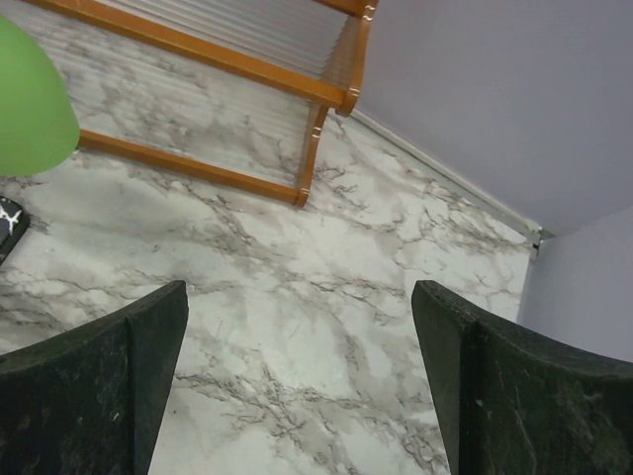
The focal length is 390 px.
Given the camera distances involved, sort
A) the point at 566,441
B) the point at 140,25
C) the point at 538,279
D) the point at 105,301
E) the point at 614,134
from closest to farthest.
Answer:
the point at 566,441
the point at 140,25
the point at 105,301
the point at 614,134
the point at 538,279

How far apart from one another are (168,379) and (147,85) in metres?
0.450

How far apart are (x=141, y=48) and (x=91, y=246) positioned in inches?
10.40

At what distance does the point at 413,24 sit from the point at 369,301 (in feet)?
1.072

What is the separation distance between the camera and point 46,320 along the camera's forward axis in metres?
0.368

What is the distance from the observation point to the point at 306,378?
42.8cm

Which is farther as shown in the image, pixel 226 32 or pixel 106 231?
pixel 226 32

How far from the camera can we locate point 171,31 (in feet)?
1.070

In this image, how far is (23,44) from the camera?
23.5cm

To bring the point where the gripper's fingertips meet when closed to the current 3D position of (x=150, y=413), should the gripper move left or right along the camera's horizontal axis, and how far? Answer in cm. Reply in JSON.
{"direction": "left", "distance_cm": 4.2}

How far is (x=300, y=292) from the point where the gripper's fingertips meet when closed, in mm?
311

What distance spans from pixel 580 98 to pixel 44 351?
527 mm

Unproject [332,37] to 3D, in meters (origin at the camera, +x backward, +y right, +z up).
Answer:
(-0.463, 0.017, 0.242)

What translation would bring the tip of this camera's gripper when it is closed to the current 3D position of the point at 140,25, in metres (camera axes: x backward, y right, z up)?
(-0.169, -0.140, 0.195)

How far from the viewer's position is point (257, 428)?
0.397 m

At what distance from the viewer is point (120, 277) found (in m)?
0.400

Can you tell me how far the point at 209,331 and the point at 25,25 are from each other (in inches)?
16.36

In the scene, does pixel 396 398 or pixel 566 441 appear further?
pixel 396 398

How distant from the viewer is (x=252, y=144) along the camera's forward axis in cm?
49.7

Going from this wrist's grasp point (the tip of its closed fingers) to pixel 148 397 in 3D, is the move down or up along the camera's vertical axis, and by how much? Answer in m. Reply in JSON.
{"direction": "down", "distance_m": 0.028}

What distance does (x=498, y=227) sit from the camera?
58.7cm

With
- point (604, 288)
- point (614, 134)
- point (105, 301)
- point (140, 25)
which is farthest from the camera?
point (604, 288)

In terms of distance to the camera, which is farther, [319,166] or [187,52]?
[319,166]

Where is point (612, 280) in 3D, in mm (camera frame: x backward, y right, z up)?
(-495, 379, -53)

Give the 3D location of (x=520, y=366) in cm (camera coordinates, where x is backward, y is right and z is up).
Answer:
(-7.4, 3.9, -2.4)

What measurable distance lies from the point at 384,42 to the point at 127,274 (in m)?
0.400

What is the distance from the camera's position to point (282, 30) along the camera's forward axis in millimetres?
460
